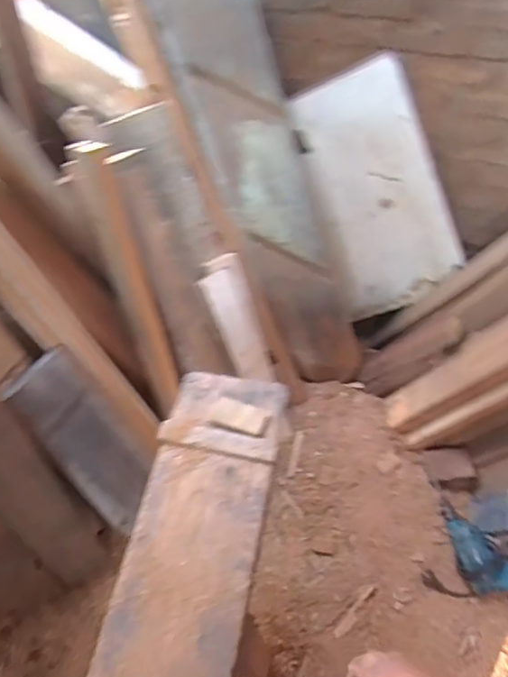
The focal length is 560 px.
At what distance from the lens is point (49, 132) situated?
1.223 metres

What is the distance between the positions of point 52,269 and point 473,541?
3.726 feet

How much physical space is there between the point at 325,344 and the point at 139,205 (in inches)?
25.73

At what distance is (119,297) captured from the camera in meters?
1.221

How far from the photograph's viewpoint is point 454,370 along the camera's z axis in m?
1.412

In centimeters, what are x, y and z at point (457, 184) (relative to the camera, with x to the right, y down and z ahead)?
(53.6, -40.7, 147.2)

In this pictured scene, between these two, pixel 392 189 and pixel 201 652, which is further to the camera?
pixel 392 189

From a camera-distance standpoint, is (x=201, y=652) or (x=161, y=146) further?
(x=161, y=146)

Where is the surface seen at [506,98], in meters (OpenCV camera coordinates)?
(0.579, -0.551, 1.278)

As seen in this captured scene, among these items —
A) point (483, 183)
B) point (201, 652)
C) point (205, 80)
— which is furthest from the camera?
point (483, 183)

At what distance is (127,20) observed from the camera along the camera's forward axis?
1141 millimetres

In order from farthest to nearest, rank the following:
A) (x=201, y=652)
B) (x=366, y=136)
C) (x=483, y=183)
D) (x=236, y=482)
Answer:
(x=483, y=183)
(x=366, y=136)
(x=236, y=482)
(x=201, y=652)

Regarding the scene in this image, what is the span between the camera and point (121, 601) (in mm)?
770

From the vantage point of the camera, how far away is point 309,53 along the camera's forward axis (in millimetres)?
1189

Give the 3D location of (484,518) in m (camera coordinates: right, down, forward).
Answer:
(0.566, 0.442, 1.381)

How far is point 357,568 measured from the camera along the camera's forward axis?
1.346 meters

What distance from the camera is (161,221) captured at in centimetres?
120.1

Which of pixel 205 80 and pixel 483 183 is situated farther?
pixel 483 183

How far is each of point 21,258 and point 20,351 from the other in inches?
7.42

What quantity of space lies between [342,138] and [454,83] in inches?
11.18

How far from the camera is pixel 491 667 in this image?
1.234 metres

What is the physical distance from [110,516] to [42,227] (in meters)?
0.646

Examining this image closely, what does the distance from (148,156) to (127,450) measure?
2.006 ft
